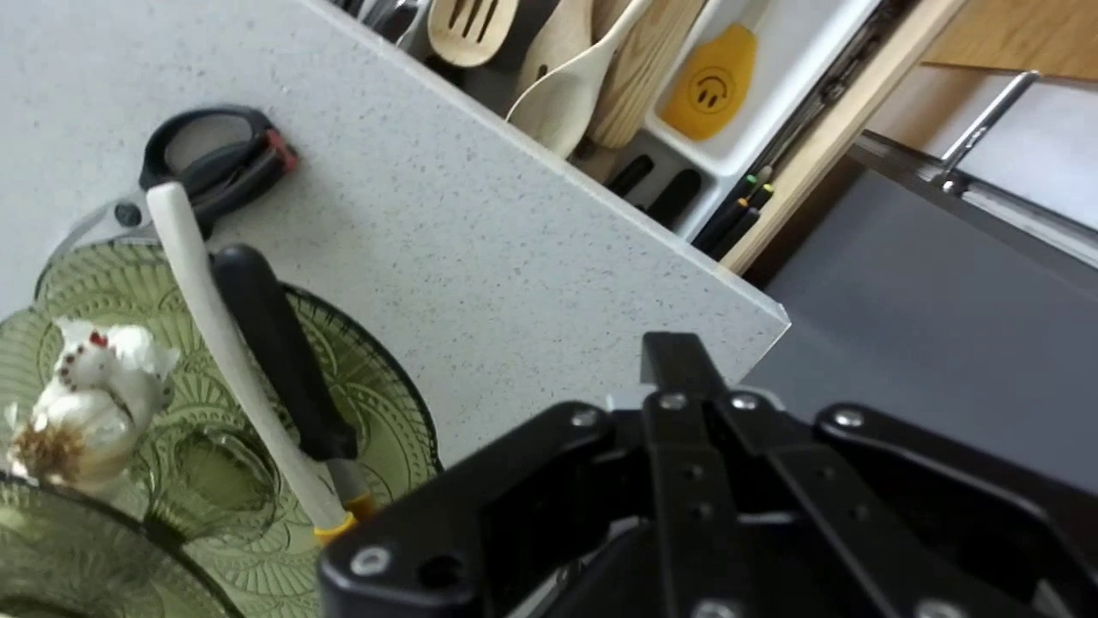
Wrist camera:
* **object width the black handle at pixel 253,293:** 2.8 centimeters
* **nearer item, the wooden utensil at pixel 562,41 vs the black handle at pixel 253,293:** the black handle
* **spatial distance the black handle at pixel 253,293 to the wooden utensil at pixel 562,41:** 28.8 centimeters
* **the black handle at pixel 253,293 major axis length:** 13.2 centimeters
